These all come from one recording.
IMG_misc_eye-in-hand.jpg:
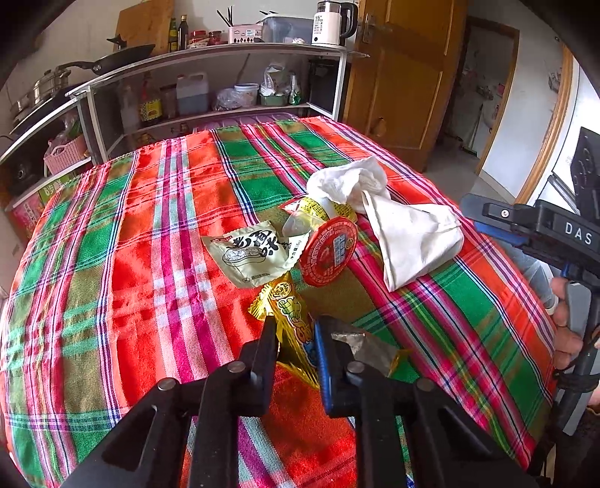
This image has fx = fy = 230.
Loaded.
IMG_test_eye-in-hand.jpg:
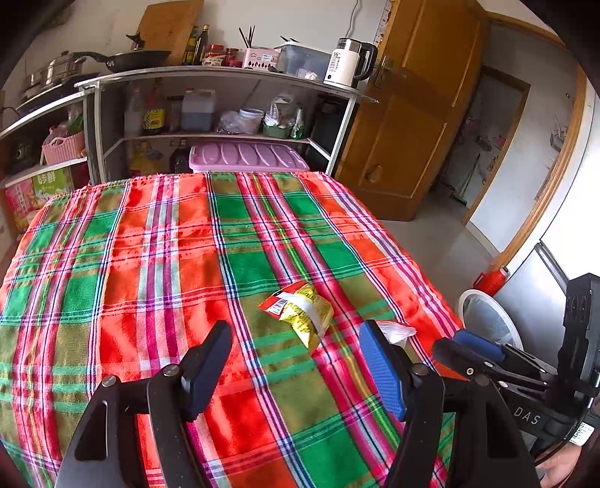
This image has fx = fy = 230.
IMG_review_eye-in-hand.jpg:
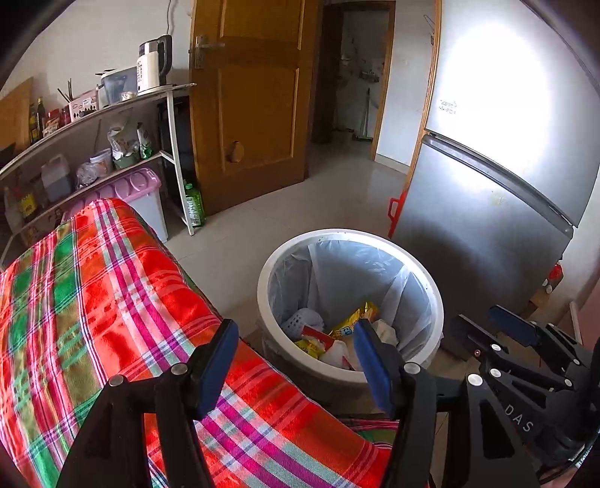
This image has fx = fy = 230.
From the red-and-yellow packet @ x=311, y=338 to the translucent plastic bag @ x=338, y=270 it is 4.8 in.
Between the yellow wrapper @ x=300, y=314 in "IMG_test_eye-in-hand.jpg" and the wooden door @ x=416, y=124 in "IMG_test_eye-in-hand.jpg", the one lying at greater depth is the wooden door.
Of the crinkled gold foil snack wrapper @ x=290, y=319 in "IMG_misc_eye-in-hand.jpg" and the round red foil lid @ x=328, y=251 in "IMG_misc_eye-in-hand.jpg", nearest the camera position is the crinkled gold foil snack wrapper.
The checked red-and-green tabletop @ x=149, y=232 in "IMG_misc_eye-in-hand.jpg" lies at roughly 6.8 in from the camera.
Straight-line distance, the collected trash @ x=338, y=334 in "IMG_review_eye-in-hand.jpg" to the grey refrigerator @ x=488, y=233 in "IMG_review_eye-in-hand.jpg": 17.9 in.
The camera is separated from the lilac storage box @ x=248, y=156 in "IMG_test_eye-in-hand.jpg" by 37.4 in.
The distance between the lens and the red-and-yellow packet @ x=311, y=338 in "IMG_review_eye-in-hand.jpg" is 13.0 in.
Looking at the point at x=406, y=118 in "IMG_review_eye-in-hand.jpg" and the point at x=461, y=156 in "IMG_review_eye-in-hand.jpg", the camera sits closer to the point at x=461, y=156 in "IMG_review_eye-in-hand.jpg".
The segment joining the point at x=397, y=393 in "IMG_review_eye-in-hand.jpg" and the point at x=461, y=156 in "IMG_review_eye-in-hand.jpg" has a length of 22.9 in.
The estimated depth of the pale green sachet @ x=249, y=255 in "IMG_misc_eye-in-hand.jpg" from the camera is 5.3 in.
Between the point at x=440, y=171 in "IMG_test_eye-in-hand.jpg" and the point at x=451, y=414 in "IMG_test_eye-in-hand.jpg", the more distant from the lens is the point at x=440, y=171 in "IMG_test_eye-in-hand.jpg".
